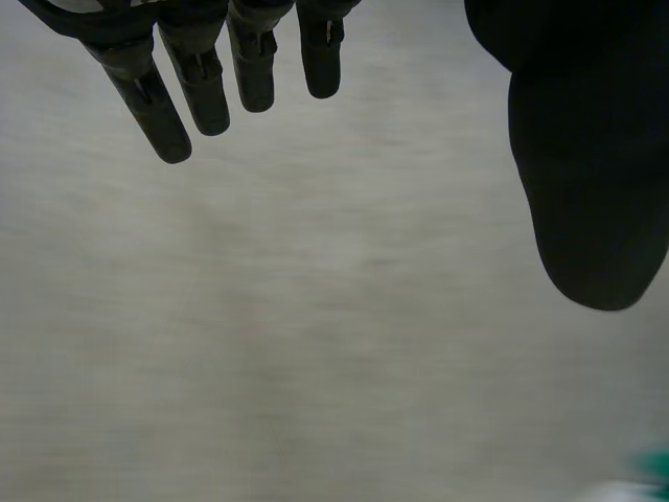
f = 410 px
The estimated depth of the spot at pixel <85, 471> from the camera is 20.4 inches.
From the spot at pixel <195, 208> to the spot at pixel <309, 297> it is 9.9 inches.
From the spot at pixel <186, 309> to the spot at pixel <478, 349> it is 21.8 inches.
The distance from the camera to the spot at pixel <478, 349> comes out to 32.0 inches.
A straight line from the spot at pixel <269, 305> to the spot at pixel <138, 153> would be 13.8 inches long.
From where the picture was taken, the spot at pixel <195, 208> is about 28.0 inches away.
